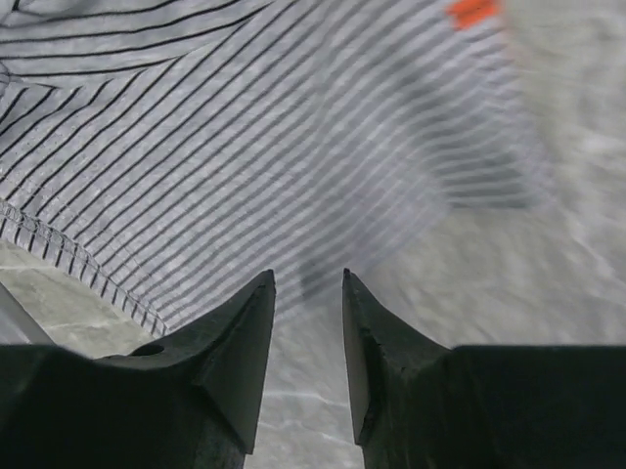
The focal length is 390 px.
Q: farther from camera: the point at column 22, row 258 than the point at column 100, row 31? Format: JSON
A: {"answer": true}
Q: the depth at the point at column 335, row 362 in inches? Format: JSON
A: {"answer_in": 8.8}
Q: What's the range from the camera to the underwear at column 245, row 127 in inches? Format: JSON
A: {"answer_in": 6.6}
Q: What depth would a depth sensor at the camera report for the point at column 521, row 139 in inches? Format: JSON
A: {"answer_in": 6.8}
